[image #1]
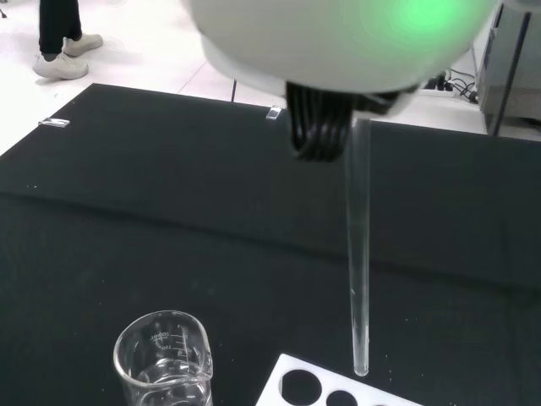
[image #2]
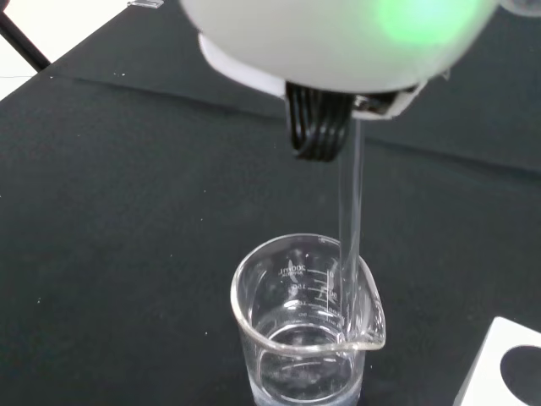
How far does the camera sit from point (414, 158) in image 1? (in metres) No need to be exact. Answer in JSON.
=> {"answer_m": 0.76}
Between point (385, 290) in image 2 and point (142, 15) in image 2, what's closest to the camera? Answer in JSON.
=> {"answer": "point (385, 290) in image 2"}
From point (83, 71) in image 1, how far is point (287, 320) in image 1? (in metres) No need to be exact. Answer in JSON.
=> {"answer_m": 2.46}
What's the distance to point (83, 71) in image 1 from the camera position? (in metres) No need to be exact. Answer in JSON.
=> {"answer_m": 2.64}
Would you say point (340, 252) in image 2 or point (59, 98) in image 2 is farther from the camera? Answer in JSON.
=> {"answer": "point (59, 98) in image 2"}
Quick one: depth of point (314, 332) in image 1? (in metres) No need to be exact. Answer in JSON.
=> {"answer_m": 0.51}
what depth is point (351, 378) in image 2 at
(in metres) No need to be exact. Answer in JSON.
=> {"answer_m": 0.26}
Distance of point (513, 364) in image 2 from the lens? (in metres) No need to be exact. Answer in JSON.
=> {"answer_m": 0.22}
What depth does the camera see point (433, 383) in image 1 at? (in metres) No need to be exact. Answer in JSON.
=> {"answer_m": 0.47}
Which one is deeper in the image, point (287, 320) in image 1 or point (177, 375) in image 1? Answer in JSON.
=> {"answer": "point (287, 320) in image 1"}
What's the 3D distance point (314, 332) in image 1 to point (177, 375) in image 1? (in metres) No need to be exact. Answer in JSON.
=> {"answer_m": 0.14}
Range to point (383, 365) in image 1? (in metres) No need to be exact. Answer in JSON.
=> {"answer_m": 0.48}
